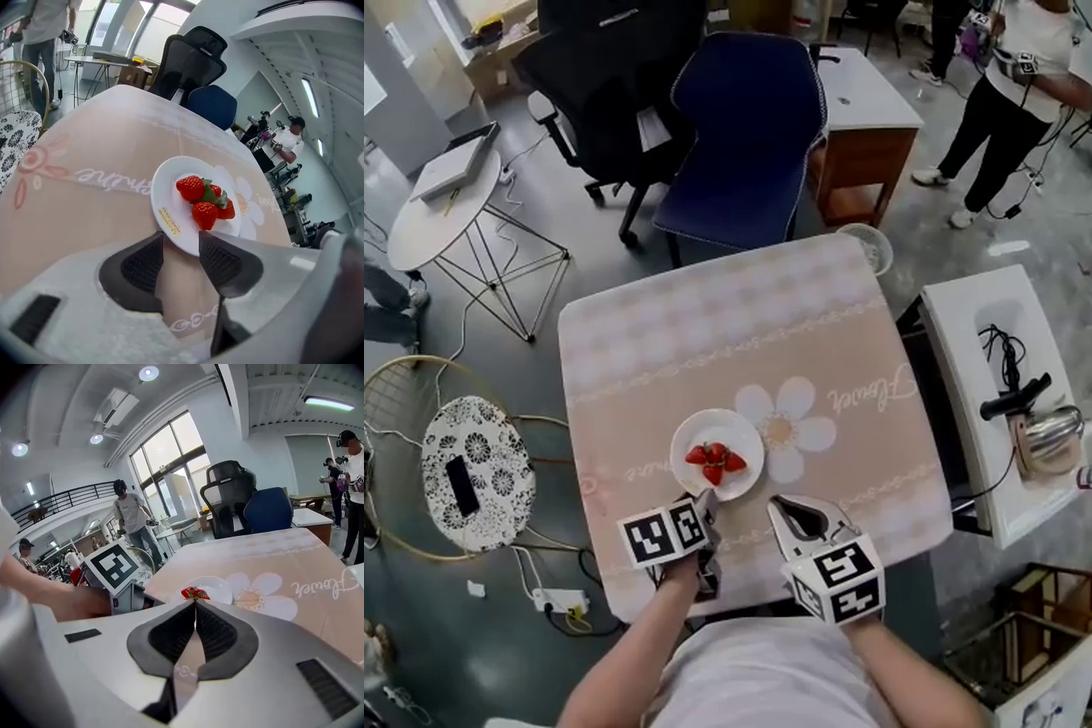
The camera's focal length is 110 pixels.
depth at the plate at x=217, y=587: 0.8 ft.
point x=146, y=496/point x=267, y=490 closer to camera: Point x=267, y=490.
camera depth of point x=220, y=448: 7.8 ft.
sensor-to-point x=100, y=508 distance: 13.5 ft.
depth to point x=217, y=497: 3.1 ft.
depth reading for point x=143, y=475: 14.4 ft.
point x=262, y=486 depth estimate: 7.6 ft.
